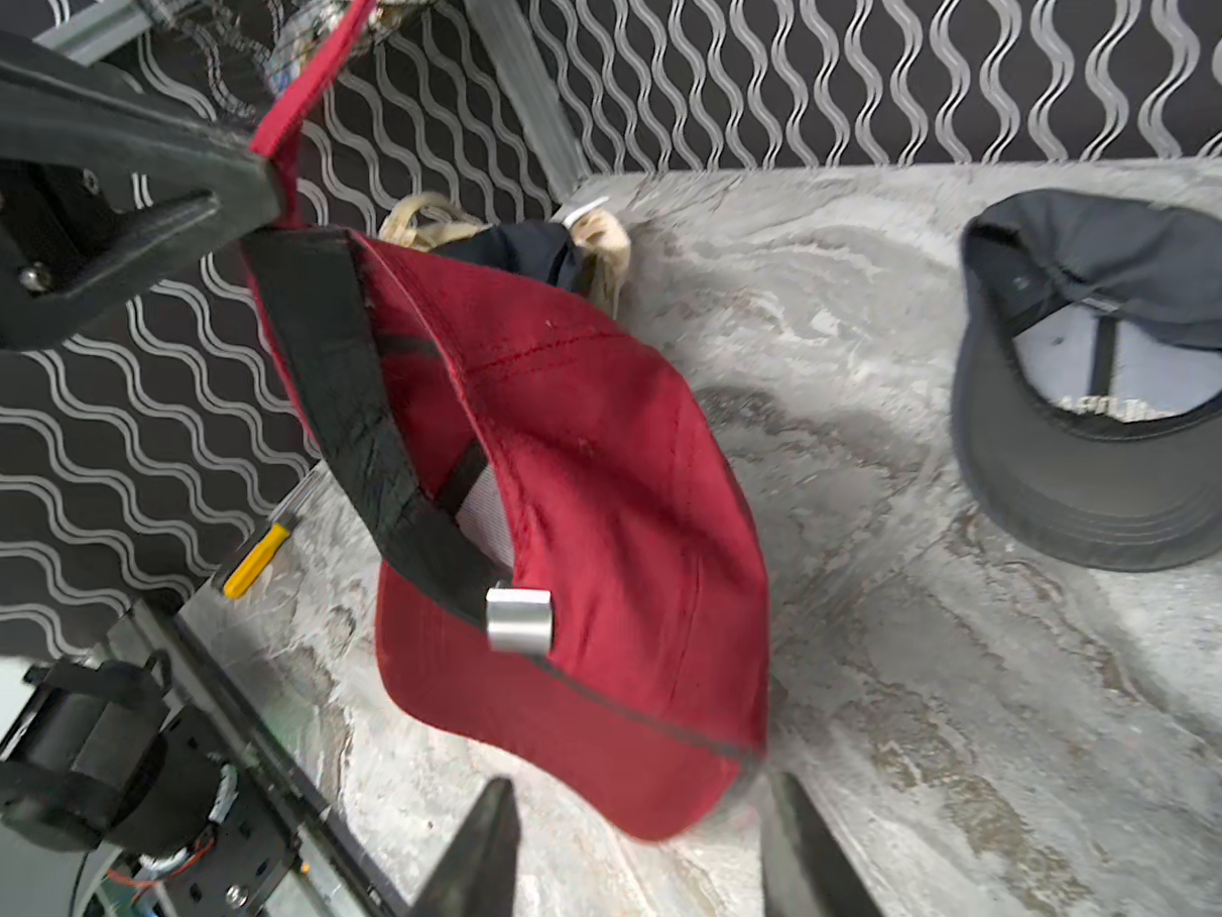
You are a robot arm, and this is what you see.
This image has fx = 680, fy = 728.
will need to grip the baseball cap, how wide is it -> 5.6 inches
Need the baseball cap's length. -> 10.0 inches
What is the true 3D distance from the silver metal buckle located at (518, 620) to the baseball cap located at (609, 465)? -> 2.4 inches
What depth would a depth sensor at the camera report for the silver metal buckle? -> 9.3 inches
